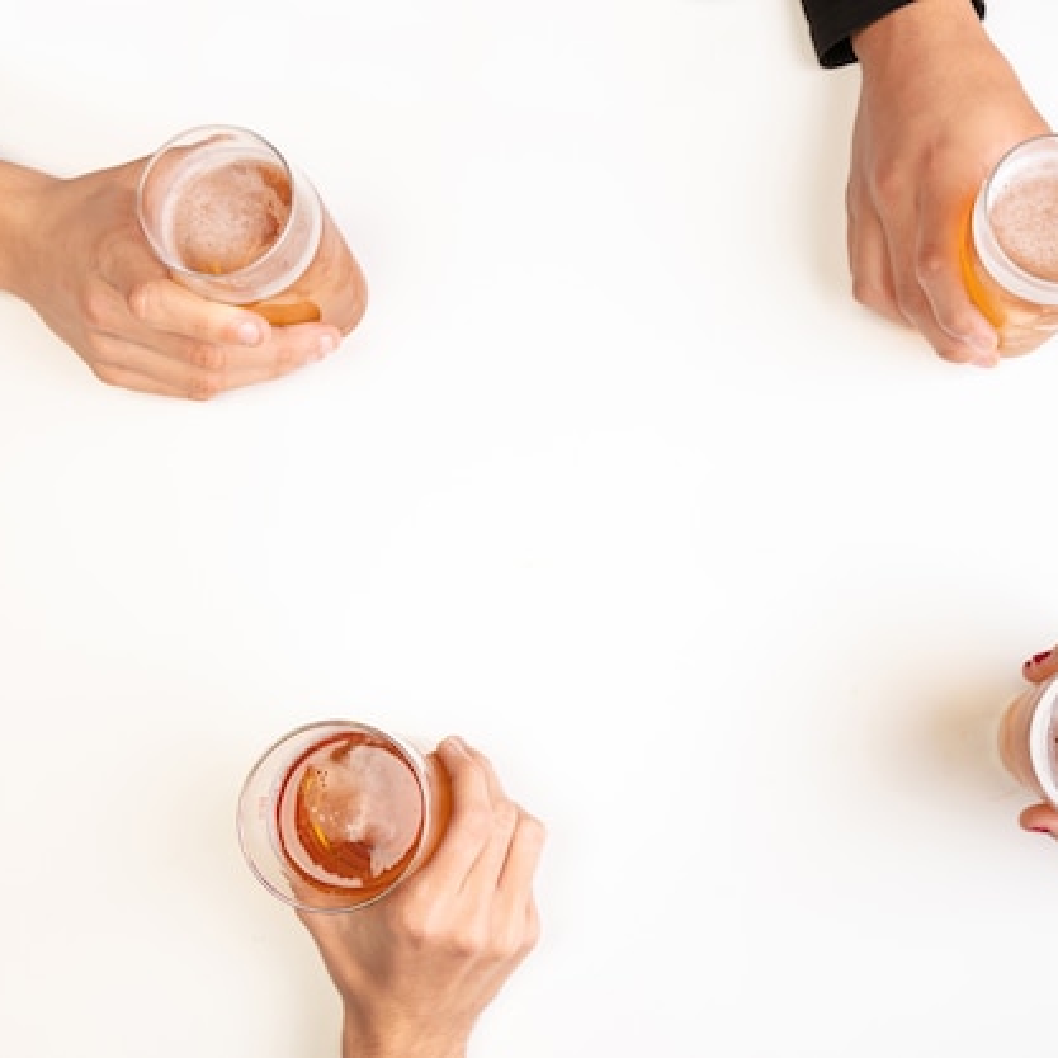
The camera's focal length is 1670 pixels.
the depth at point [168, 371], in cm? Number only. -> 74.5
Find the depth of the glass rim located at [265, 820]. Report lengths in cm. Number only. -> 67.9
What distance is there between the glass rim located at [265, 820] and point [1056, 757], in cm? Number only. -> 32.5
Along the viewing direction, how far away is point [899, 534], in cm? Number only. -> 75.8
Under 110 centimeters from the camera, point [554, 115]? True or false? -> true
